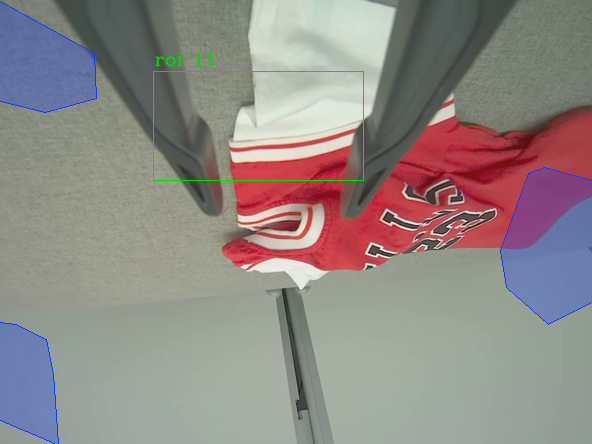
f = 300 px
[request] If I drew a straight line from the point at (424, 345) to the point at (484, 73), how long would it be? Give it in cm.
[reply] Approx. 63.4 centimeters.
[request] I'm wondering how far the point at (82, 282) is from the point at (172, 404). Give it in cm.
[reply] Approx. 35.0 centimeters.
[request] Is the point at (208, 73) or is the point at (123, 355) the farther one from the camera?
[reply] The point at (123, 355).
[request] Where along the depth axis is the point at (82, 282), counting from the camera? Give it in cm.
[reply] Approx. 32.3 centimeters.
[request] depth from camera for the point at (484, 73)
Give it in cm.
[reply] Approx. 21.0 centimeters.
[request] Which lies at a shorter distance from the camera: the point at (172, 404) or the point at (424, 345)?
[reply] The point at (172, 404).
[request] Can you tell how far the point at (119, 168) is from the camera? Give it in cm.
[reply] Approx. 21.2 centimeters.
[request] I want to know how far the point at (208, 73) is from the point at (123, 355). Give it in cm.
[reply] Approx. 61.1 centimeters.
